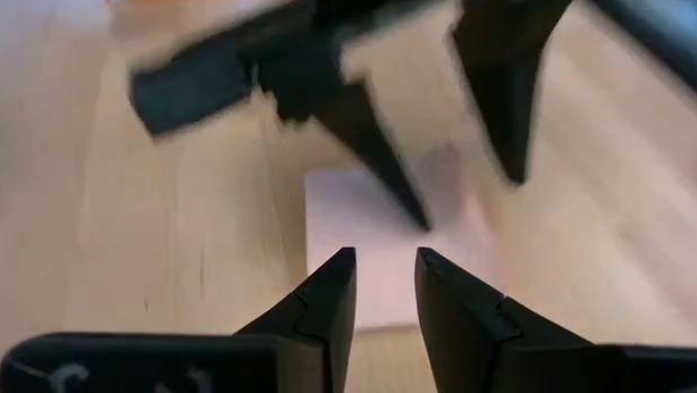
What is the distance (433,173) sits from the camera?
0.599 ft

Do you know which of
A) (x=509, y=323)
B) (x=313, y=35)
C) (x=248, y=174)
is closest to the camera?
(x=509, y=323)

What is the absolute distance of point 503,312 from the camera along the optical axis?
6.8 cm

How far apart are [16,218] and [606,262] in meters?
0.271

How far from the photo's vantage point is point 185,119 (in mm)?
117

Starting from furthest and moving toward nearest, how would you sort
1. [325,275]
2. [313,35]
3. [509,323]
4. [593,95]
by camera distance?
[593,95] → [313,35] → [325,275] → [509,323]

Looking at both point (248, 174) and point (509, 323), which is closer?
point (509, 323)

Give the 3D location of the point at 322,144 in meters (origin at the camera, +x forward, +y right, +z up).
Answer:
(0.195, -0.014, 0.027)

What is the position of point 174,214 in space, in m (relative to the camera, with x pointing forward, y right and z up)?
(0.174, -0.083, -0.008)

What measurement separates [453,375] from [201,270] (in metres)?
0.118

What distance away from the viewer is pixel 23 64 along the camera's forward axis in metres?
0.247

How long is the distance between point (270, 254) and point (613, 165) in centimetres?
17.2

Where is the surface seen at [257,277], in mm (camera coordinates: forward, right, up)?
(155, -39, -34)

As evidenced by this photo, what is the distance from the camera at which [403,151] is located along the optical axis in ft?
0.626

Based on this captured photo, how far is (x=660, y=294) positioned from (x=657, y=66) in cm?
15.4

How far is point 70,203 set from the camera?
0.180m

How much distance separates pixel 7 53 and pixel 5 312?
0.203 metres

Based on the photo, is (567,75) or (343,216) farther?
(567,75)

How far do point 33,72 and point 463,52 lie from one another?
10.69 inches

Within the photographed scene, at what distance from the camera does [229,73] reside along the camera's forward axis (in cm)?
11.3

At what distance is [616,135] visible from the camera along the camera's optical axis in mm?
192

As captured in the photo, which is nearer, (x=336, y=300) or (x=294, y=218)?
(x=336, y=300)

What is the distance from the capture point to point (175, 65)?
111mm
